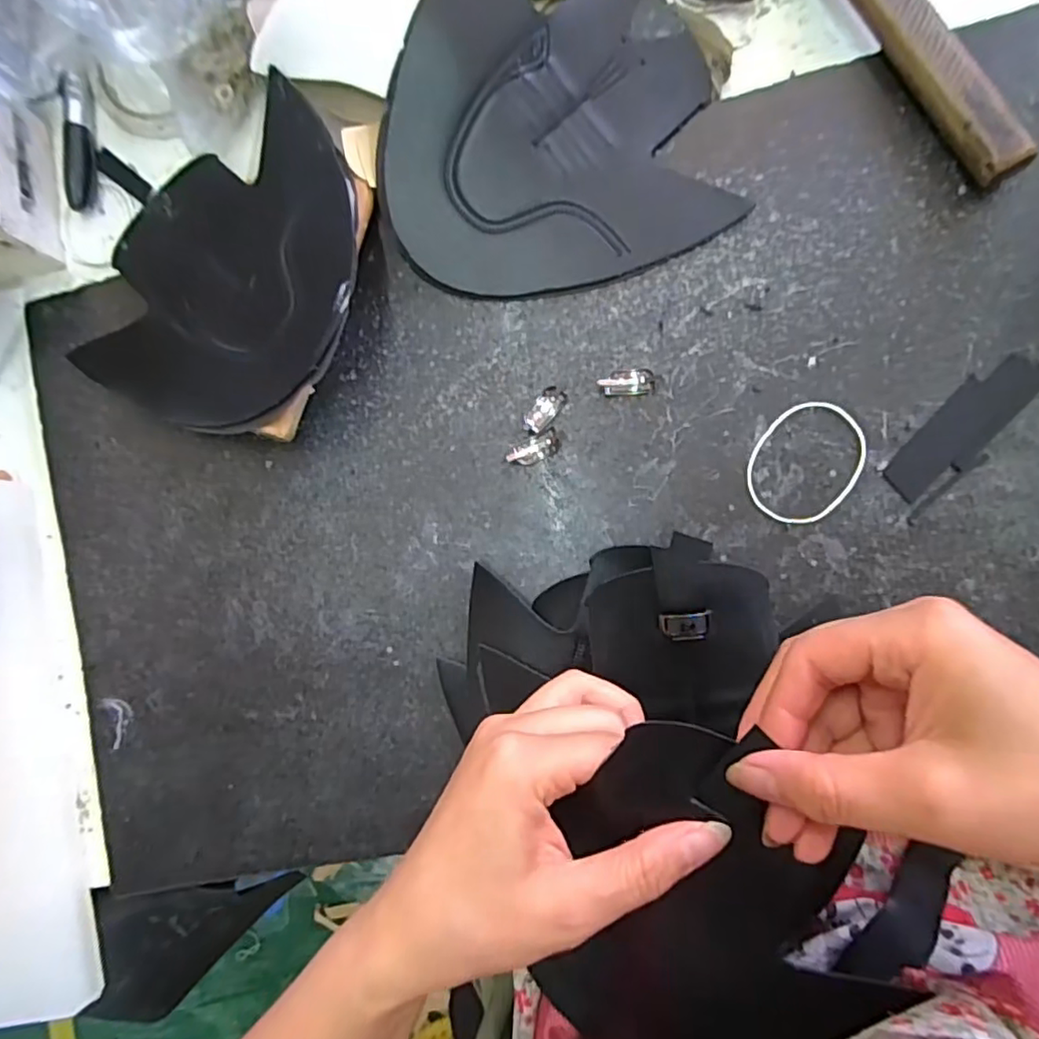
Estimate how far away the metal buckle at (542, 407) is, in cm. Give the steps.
Endpoints: (559, 389), (528, 434)
True span ≈ 2.8 cm
Span in pixels = √((559 - 528)² + (434 - 389)²) = 55 px
Focal length ≈ 630 px
Distance from the camera = focal length · true span / span in pixels = 630 · 2.8 / 55 = 32.1 cm
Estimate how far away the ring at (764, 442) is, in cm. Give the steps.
Endpoints: (806, 401), (806, 525)
True span ≈ 6.0 cm
Span in pixels = 525 - 401 = 124 px
Distance from the camera = focal length · true span / span in pixels = 630 · 6.0 / 124 = 30.5 cm
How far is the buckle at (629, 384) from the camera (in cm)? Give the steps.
Endpoints: (597, 386), (655, 380)
True span ≈ 2.9 cm
Span in pixels = √((655 - 597)² + (386 - 380)²) = 58 px
Distance from the camera = focal length · true span / span in pixels = 630 · 2.9 / 58 = 31.5 cm
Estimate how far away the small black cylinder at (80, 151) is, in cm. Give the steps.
Endpoints: (76, 73), (82, 213)
True span ≈ 8.5 cm
Span in pixels = √((82 - 76)² + (213 - 73)²) = 140 px
Distance from the camera = focal length · true span / span in pixels = 630 · 8.5 / 140 = 38.2 cm
